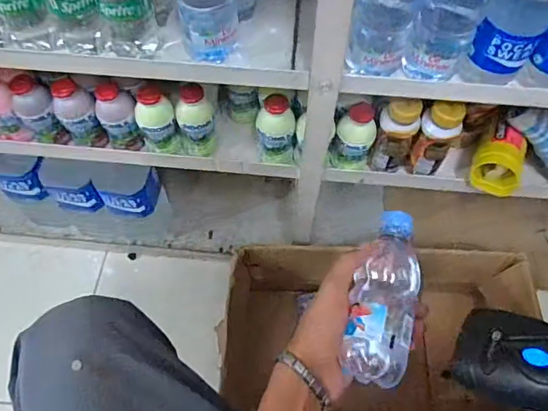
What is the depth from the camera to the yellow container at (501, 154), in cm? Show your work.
Edge pixels: (498, 122), (497, 197)
Physical size across the line of sight: about 10.3 cm
Size in pixels = sqrt((498 - 497)^2 + (197 - 122)^2) = 75 px
Focal length: about 480 px
Depth = focal length * physical size / size in pixels = 480 * 10.3 / 75 = 65.9 cm
